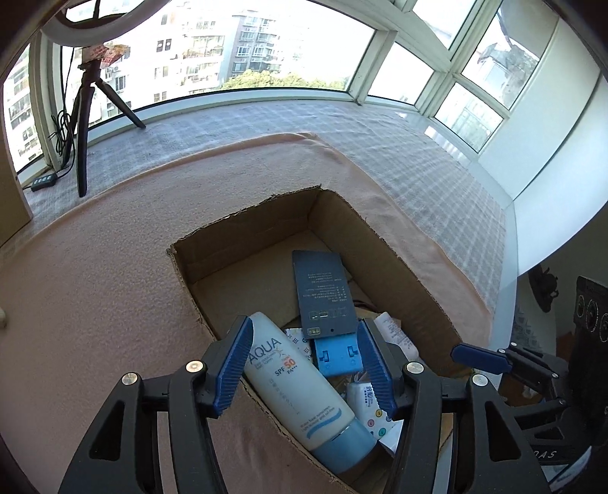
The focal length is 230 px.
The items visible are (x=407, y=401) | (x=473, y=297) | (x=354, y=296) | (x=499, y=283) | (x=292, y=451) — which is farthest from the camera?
(x=499, y=283)

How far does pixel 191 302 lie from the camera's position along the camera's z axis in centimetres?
13.3

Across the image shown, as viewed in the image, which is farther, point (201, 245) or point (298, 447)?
point (201, 245)

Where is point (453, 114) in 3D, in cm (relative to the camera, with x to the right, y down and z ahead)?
(89.1, -86.6, 100.0)

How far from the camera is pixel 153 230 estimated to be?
220 mm

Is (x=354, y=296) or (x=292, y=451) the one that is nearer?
(x=292, y=451)

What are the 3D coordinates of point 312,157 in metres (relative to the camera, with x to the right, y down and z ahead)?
(0.012, -0.176, 0.379)

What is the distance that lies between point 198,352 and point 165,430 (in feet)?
0.262

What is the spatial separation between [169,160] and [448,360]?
0.442 meters

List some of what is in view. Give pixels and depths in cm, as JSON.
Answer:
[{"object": "dark card", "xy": [325, 290], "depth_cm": 21.7}, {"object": "AQUA sunscreen tube", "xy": [304, 384], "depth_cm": 14.6}]

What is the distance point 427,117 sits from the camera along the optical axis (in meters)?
1.097

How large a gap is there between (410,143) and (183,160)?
0.657 meters

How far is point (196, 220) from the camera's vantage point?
0.243 m

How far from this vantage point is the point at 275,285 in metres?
0.224

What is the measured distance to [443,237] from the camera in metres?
0.380

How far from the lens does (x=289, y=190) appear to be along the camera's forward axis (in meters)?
0.312

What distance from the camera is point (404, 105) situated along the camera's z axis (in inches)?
38.11

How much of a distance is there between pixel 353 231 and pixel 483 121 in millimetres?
1390
